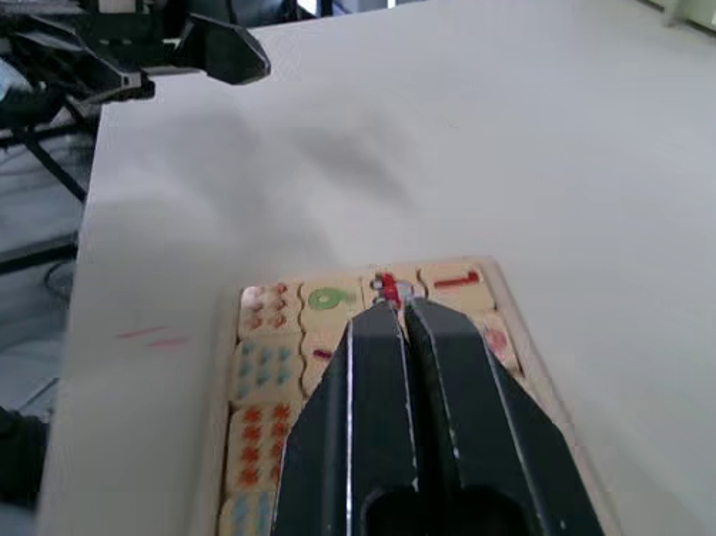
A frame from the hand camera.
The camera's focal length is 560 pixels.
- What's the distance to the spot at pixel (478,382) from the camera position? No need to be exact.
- 7 cm
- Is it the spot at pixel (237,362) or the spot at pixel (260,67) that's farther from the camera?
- the spot at pixel (260,67)
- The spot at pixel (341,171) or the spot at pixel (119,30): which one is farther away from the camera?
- the spot at pixel (341,171)
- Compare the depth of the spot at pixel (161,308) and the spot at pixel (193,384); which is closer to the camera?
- the spot at pixel (193,384)
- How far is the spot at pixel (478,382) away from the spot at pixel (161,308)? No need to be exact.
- 23 cm
